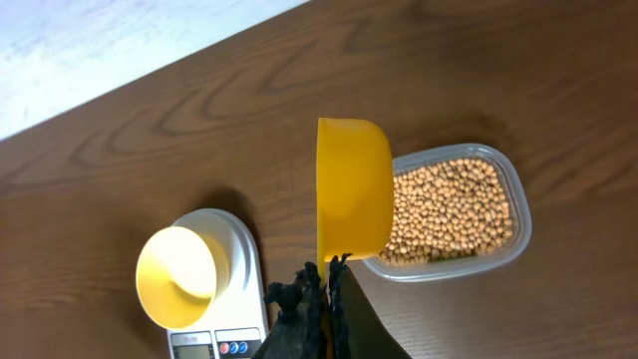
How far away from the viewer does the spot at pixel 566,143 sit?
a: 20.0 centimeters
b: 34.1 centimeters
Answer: b
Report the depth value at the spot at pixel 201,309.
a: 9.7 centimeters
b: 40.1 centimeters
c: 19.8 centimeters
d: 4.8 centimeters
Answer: b
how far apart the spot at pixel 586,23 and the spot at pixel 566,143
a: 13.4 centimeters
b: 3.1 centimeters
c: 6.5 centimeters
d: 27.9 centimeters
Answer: a
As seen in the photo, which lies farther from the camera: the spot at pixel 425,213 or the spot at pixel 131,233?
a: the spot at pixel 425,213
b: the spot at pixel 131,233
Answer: b
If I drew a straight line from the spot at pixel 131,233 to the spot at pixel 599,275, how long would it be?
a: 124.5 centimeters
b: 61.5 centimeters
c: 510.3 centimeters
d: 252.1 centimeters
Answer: b
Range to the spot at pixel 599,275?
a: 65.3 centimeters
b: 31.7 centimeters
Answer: b
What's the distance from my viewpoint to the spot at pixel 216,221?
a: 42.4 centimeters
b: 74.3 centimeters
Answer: a
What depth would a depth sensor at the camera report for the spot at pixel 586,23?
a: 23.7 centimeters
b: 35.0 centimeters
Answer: b
